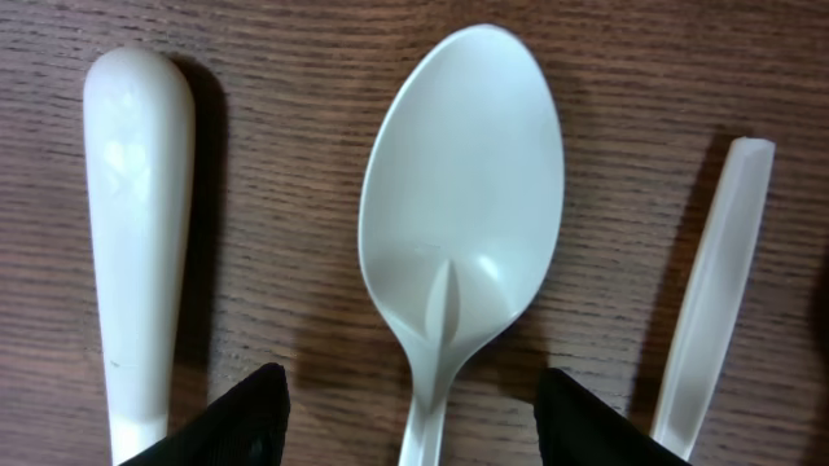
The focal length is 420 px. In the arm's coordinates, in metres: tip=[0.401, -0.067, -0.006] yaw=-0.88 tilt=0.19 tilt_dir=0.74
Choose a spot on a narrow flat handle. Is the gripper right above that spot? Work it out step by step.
Narrow flat handle: at (713, 311)
Going straight down, the gripper lands at: (409, 385)
Gap right in the image ≈ 0.064 m
Gap up in the image ≈ 0.020 m
Image right, in the arm's axes = (cos(yaw), sin(yaw)) = (cos(-0.88), sin(-0.88)) = (0.637, -0.771)
Image up, in the arm's axes = (-sin(yaw), cos(yaw)) = (0.771, 0.637)
Move = gap right · image right + gap up · image up = 0.064 · (0.637, -0.771) + 0.020 · (0.771, 0.637) = (0.056, -0.037) m
New position = tip + move = (0.401, -0.067) + (0.056, -0.037) = (0.457, -0.104) m
Length of the move = √(0.056² + (-0.037)²) = 0.067 m
Lined up (within 0.02 m)? 0.067 ≥ 0.02, so no
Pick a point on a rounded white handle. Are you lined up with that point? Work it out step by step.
Rounded white handle: at (136, 233)
Going straight down, the gripper lands at: (409, 385)
Gap right in the image ≈ -0.054 m
Gap up in the image ≈ 0.037 m
Image right, in the arm's axes = (cos(yaw), sin(yaw)) = (cos(-0.88), sin(-0.88)) = (0.637, -0.771)
Image up, in the arm's axes = (-sin(yaw), cos(yaw)) = (0.771, 0.637)
Move = gap right · image right + gap up · image up = -0.054 · (0.637, -0.771) + 0.037 · (0.771, 0.637) = (-0.006, 0.065) m
New position = tip + move = (0.401, -0.067) + (-0.006, 0.065) = (0.395, -0.002) m
Length of the move = √((-0.006)² + 0.065²) = 0.065 m
Lined up (within 0.02 m)? 0.065 ≥ 0.02, so no
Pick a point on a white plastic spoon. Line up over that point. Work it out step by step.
White plastic spoon: at (460, 194)
Going straight down, the gripper lands at: (409, 385)
Gap right in the image ≈ 0.010 m
Gap up in the image ≈ 0.044 m
Image right, in the arm's axes = (cos(yaw), sin(yaw)) = (cos(-0.88), sin(-0.88)) = (0.637, -0.771)
Image up, in the arm's axes = (-sin(yaw), cos(yaw)) = (0.771, 0.637)
Move = gap right · image right + gap up · image up = 0.010 · (0.637, -0.771) + 0.044 · (0.771, 0.637) = (0.040, 0.020) m
New position = tip + move = (0.401, -0.067) + (0.040, 0.020) = (0.441, -0.047) m
Length of the move = √(0.040² + 0.020²) = 0.045 m
Lined up before the move (within 0.02 m)? 0.045 ≥ 0.02, so no
